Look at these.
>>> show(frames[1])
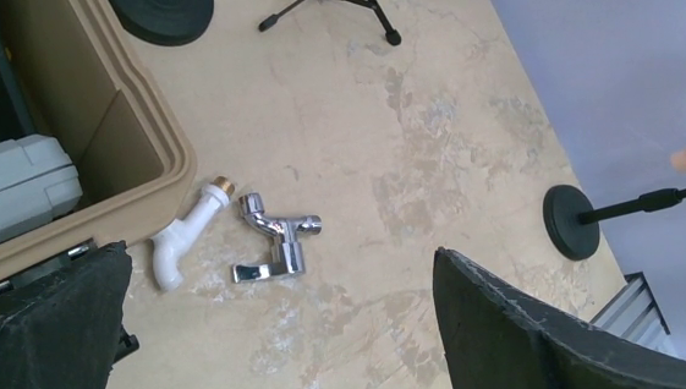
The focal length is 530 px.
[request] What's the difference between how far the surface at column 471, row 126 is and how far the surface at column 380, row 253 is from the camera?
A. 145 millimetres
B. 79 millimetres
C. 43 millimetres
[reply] A
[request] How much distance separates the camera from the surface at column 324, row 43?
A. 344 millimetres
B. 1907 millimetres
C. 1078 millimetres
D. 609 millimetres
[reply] D
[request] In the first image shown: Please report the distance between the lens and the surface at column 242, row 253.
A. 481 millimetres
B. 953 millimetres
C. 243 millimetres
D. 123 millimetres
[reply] A
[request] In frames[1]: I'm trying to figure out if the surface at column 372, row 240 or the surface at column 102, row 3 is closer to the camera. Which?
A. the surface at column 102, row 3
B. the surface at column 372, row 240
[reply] A
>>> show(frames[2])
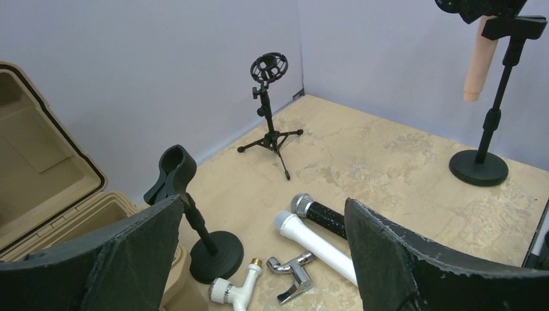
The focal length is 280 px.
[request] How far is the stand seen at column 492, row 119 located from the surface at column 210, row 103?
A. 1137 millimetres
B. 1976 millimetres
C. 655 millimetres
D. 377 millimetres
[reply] C
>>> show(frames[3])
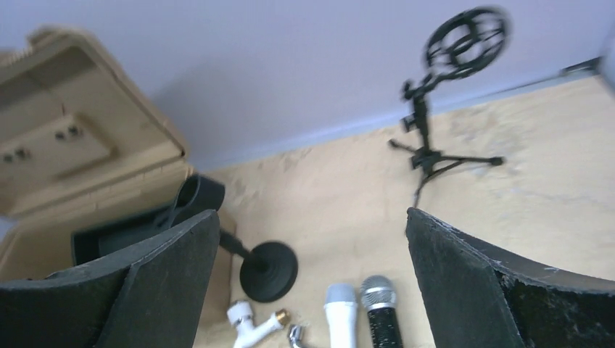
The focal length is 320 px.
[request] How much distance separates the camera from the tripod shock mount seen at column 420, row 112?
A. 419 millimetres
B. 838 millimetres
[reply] A
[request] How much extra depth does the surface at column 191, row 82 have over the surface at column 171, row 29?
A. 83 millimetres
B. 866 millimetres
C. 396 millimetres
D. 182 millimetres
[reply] A
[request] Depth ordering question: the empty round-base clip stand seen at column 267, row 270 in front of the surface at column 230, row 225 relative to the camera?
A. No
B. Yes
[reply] B
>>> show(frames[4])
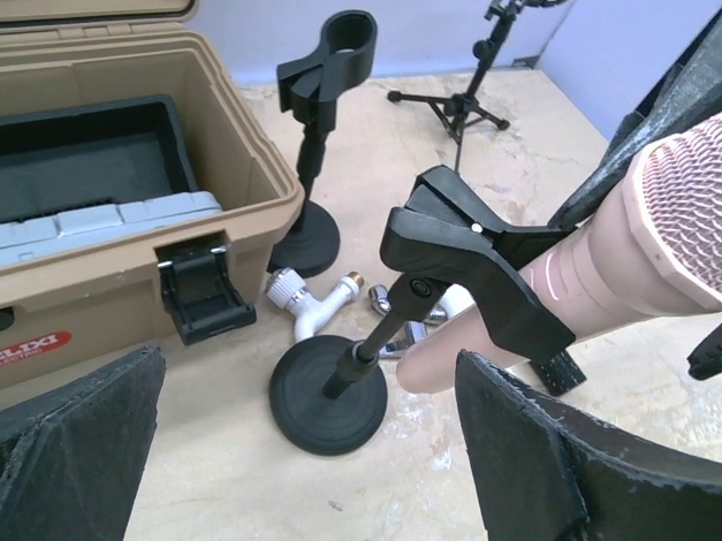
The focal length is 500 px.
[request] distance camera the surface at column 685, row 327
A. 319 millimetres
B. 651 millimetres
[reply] B
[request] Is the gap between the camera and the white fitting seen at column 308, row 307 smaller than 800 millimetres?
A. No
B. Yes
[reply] B
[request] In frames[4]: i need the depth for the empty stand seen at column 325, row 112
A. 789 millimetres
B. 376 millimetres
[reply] B
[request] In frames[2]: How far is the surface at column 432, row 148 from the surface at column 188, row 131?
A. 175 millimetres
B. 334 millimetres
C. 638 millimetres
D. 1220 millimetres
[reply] C
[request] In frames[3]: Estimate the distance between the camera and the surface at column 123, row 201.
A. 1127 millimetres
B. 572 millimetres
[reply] B
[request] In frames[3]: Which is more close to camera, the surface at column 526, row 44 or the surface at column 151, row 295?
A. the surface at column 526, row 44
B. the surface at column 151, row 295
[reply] B
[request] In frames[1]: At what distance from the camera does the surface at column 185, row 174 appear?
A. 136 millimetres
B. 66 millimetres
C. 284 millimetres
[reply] C
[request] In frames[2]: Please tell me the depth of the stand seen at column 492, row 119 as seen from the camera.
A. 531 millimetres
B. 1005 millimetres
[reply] A
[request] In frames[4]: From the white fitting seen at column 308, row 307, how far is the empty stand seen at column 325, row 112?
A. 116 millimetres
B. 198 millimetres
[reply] B
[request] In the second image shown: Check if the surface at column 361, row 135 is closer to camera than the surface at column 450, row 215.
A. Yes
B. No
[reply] B
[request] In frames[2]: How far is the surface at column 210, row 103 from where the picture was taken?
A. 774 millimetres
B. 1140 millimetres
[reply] A
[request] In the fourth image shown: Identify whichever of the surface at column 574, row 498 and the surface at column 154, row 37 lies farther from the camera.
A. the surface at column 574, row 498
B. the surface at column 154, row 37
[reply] B
